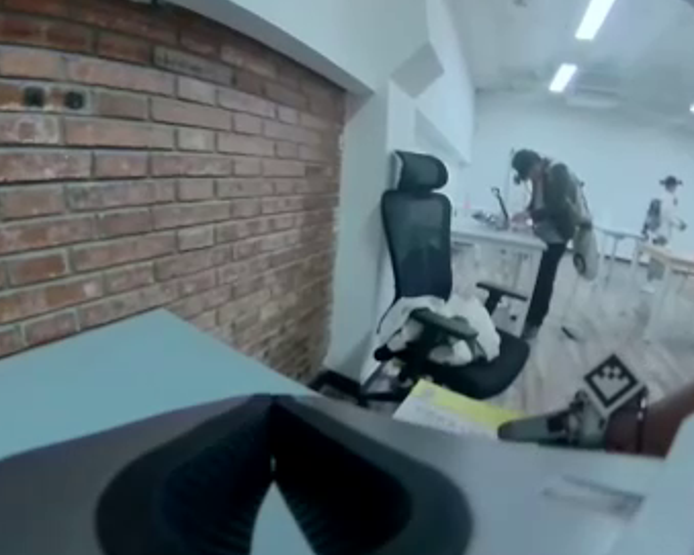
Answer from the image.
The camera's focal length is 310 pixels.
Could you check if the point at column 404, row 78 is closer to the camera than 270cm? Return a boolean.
true

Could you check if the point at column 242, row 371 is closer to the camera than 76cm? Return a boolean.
true

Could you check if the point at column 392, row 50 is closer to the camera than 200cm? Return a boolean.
true

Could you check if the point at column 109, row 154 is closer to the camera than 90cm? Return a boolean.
true

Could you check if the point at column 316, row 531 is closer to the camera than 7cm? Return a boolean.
false

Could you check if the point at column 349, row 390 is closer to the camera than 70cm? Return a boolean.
false

